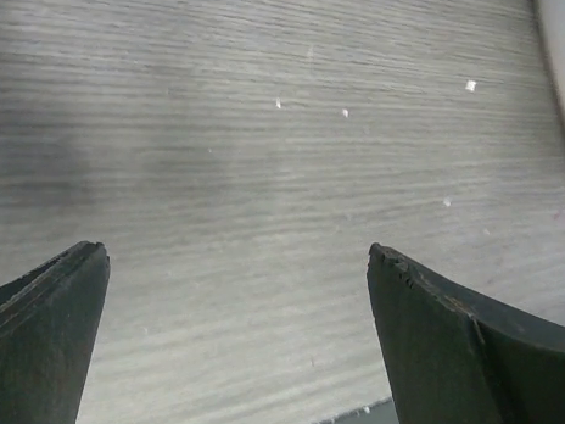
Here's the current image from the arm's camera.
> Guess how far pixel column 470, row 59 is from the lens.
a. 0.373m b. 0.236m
b
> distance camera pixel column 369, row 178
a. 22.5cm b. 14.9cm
a
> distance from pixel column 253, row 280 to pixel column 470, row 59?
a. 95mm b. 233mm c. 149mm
c
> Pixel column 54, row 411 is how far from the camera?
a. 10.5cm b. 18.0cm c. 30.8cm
a
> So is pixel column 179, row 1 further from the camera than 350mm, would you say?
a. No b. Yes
a
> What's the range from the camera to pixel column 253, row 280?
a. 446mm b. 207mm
b
